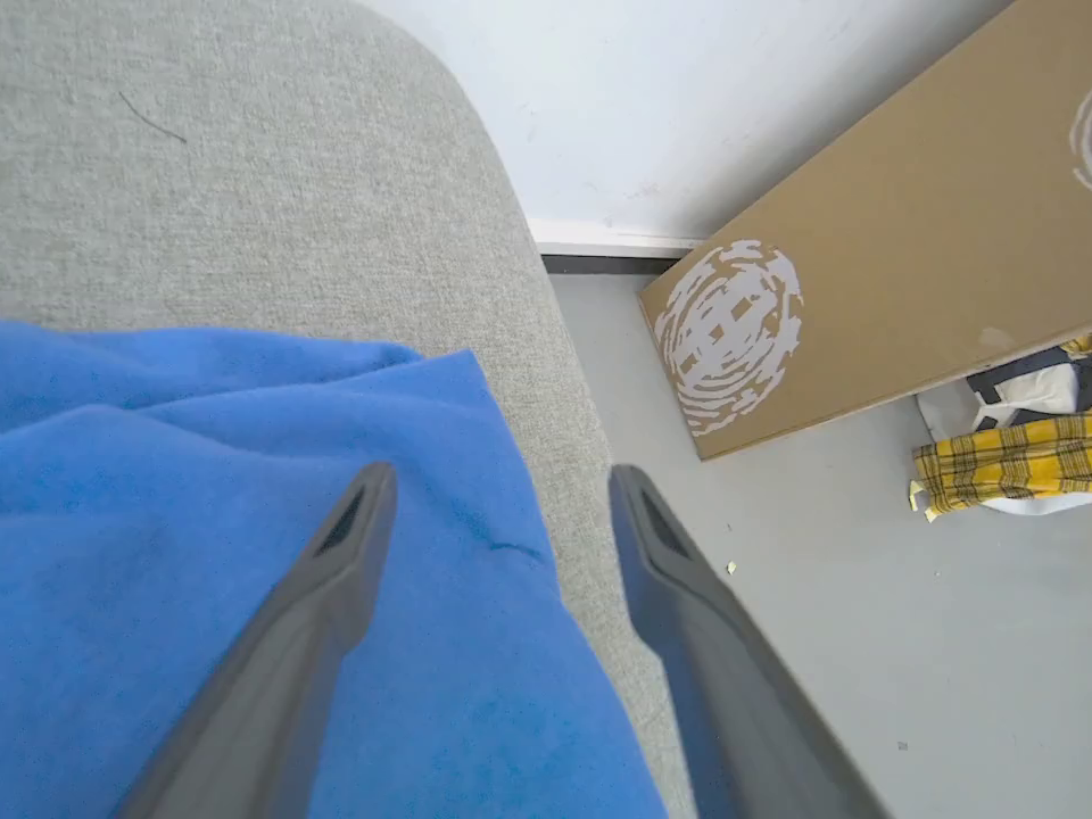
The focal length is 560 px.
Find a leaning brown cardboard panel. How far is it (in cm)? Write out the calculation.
Position in the image: (937, 228)
Opposite edges: (910, 82), (1011, 359)
Size in pixels = sqrt((1011 - 910)**2 + (359 - 82)**2) = 295 px
Real size ~ 24.7 cm
Distance = focal length * real size / size in pixels = 560 * 24.7 / 295 = 46.9 cm
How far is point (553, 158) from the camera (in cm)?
49.2
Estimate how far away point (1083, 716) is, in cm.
99.9
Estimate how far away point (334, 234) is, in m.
0.161
